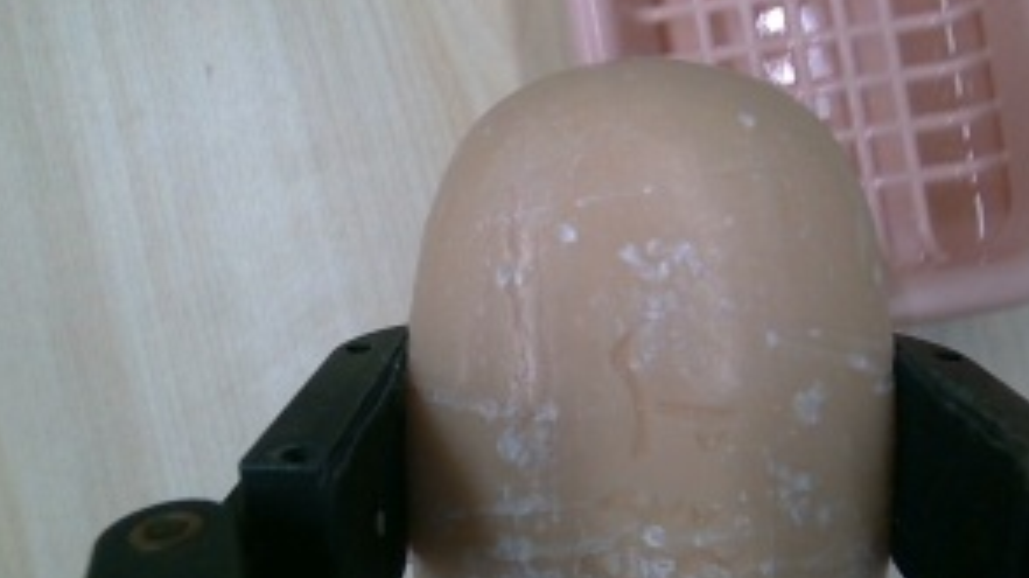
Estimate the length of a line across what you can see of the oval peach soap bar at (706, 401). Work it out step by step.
True size ≈ 5.1 cm
Opposite edges: (411, 401), (890, 401)
Size in pixels = 890 − 411 = 479 px
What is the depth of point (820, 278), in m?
0.074
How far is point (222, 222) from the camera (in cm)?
16.4
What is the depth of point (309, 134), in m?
0.164
